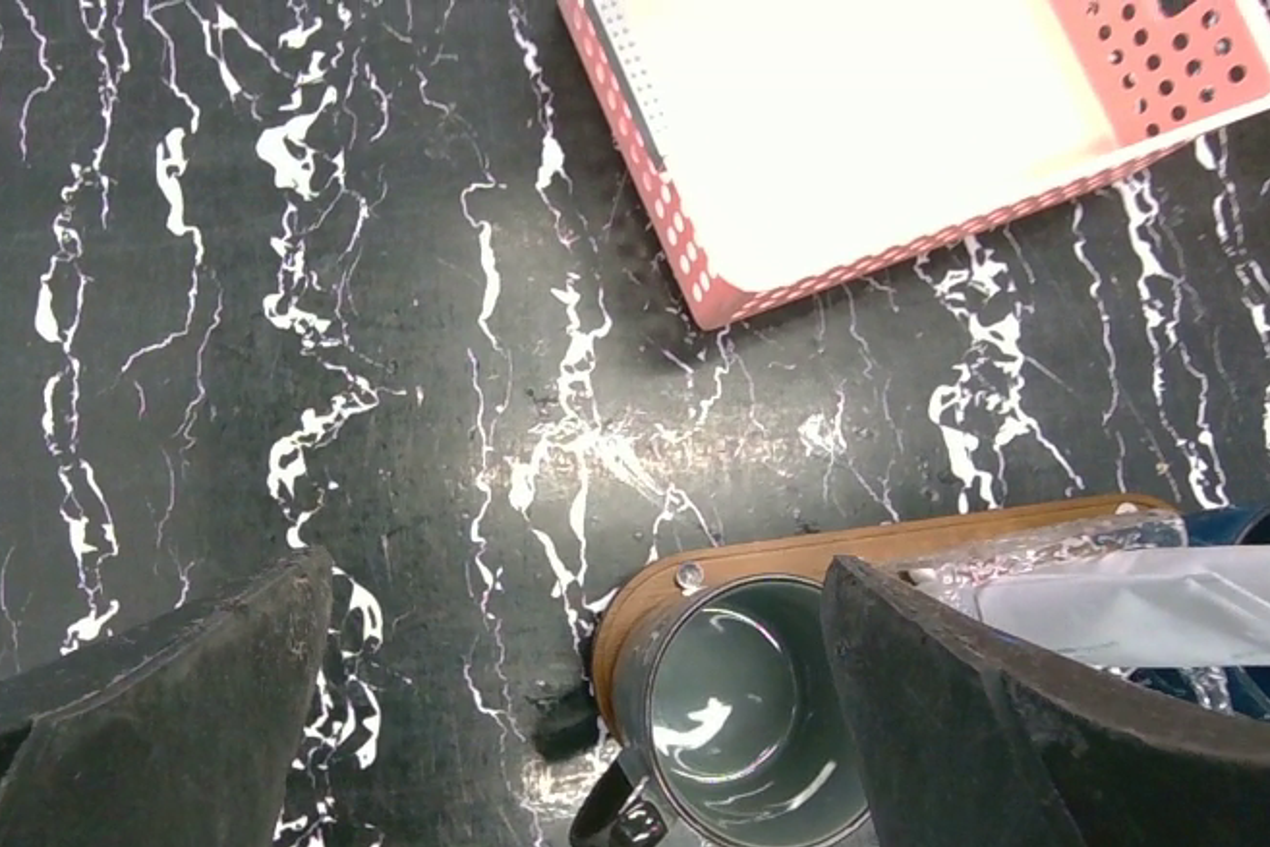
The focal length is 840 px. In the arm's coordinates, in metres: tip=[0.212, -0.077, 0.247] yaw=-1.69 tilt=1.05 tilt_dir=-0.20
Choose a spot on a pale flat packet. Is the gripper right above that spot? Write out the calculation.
Pale flat packet: pixel (1193, 600)
Where the gripper would land: (508, 598)
Gap right in the image ≈ 0.168 m
Gap up in the image ≈ -0.004 m
Image right, in the arm's axes = (cos(yaw), sin(yaw)) = (cos(-1.69), sin(-1.69)) = (-0.119, -0.993)
Image up, in the arm's axes = (-sin(yaw), cos(yaw)) = (0.993, -0.119)
Move = gap right × image right + gap up × image up = 0.168 × (-0.119, -0.993) + (-0.004) × (0.993, -0.119) = (-0.024, -0.166) m
New position = tip + move = (0.212, -0.077) + (-0.024, -0.166) = (0.188, -0.243) m
Distance to move = √((-0.024)² + (-0.166)²) = 0.168 m
Lined up (within 0.02 m)? 0.168 ≥ 0.02, so no
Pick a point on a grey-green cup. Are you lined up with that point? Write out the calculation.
Grey-green cup: pixel (739, 712)
Where the gripper would land: (508, 598)
Gap right in the image ≈ 0.097 m
Gap up in the image ≈ -0.048 m
Image right, in the arm's axes = (cos(yaw), sin(yaw)) = (cos(-1.69), sin(-1.69)) = (-0.119, -0.993)
Image up, in the arm's axes = (-sin(yaw), cos(yaw)) = (0.993, -0.119)
Move = gap right × image right + gap up × image up = 0.097 × (-0.119, -0.993) + (-0.048) × (0.993, -0.119) = (-0.059, -0.091) m
New position = tip + move = (0.212, -0.077) + (-0.059, -0.091) = (0.153, -0.168) m
Distance to move = √((-0.059)² + (-0.091)²) = 0.108 m
Lined up (within 0.02 m)? 0.108 ≥ 0.02, so no
